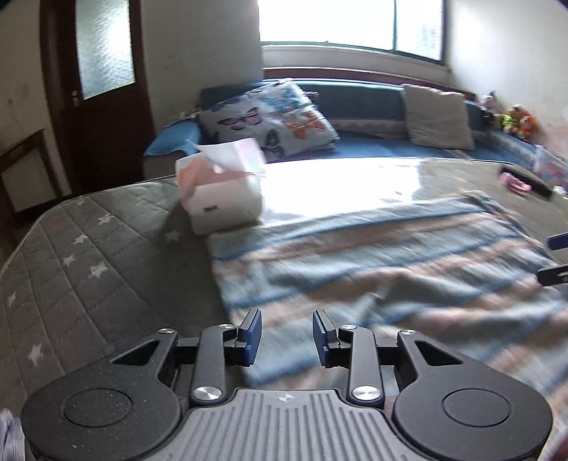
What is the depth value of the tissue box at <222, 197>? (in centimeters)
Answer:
28.9
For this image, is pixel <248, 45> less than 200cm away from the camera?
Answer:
Yep.
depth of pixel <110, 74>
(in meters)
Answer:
1.587
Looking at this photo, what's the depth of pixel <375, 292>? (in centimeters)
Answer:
22.4
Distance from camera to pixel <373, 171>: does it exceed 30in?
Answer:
Nope.
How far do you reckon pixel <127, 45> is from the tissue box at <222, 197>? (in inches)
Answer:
86.6
